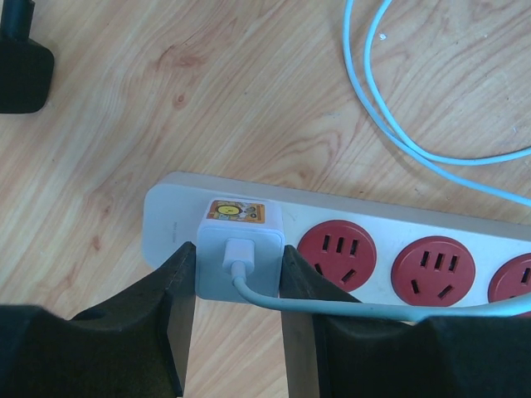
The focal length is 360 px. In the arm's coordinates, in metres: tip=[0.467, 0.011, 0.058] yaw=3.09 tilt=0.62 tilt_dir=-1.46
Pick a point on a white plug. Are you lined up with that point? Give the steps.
White plug: at (239, 236)
Going straight down, the gripper lands at: (240, 247)
Error right in the picture: about 0.001 m
Error up in the picture: about 0.010 m
Picture right, in the arm's axes = (cos(yaw), sin(yaw)) = (cos(3.09), sin(3.09)) = (-0.999, 0.052)
Picture up, in the arm's axes = (-sin(yaw), cos(yaw)) = (-0.052, -0.999)
Move = error right * picture right + error up * picture up = 0.001 * (-0.999, 0.052) + 0.010 * (-0.052, -0.999) = (-0.002, -0.010) m
New position = tip + move = (0.467, 0.011) + (-0.002, -0.010) = (0.465, 0.001) m
Length of the move = sqrt((-0.002)^2 + (-0.010)^2) = 0.010 m
Lined up (within 0.02 m)? 0.010 < 0.02, so yes
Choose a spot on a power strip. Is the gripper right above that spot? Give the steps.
Power strip: at (170, 217)
Going straight down, the gripper lands at: (240, 247)
Error right in the picture: about -0.035 m
Error up in the picture: about 0.005 m
Picture right, in the arm's axes = (cos(yaw), sin(yaw)) = (cos(3.09), sin(3.09)) = (-0.999, 0.052)
Picture up, in the arm's axes = (-sin(yaw), cos(yaw)) = (-0.052, -0.999)
Move = error right * picture right + error up * picture up = -0.035 * (-0.999, 0.052) + 0.005 * (-0.052, -0.999) = (0.035, -0.007) m
New position = tip + move = (0.467, 0.011) + (0.035, -0.007) = (0.502, 0.004) m
Length of the move = sqrt(0.035^2 + (-0.007)^2) = 0.036 m
Lined up (within 0.02 m)? 0.036 >= 0.02, so no
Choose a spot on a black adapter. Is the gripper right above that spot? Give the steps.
Black adapter: at (5, 66)
Going straight down, the gripper lands at: (240, 247)
Error right in the picture: about -0.109 m
Error up in the picture: about 0.071 m
Picture right, in the arm's axes = (cos(yaw), sin(yaw)) = (cos(3.09), sin(3.09)) = (-0.999, 0.052)
Picture up, in the arm's axes = (-sin(yaw), cos(yaw)) = (-0.052, -0.999)
Move = error right * picture right + error up * picture up = -0.109 * (-0.999, 0.052) + 0.071 * (-0.052, -0.999) = (0.105, -0.077) m
New position = tip + move = (0.467, 0.011) + (0.105, -0.077) = (0.572, -0.066) m
Length of the move = sqrt(0.105^2 + (-0.077)^2) = 0.130 m
Lined up (within 0.02 m)? 0.130 >= 0.02, so no
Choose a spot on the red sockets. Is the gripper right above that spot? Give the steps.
Red sockets: at (431, 269)
Going straight down, the gripper lands at: (240, 247)
Error right in the picture: about 0.086 m
Error up in the picture: about -0.014 m
Picture right, in the arm's axes = (cos(yaw), sin(yaw)) = (cos(3.09), sin(3.09)) = (-0.999, 0.052)
Picture up, in the arm's axes = (-sin(yaw), cos(yaw)) = (-0.052, -0.999)
Move = error right * picture right + error up * picture up = 0.086 * (-0.999, 0.052) + (-0.014) * (-0.052, -0.999) = (-0.085, 0.018) m
New position = tip + move = (0.467, 0.011) + (-0.085, 0.018) = (0.382, 0.029) m
Length of the move = sqrt((-0.085)^2 + 0.018^2) = 0.087 m
Lined up (within 0.02 m)? 0.087 >= 0.02, so no
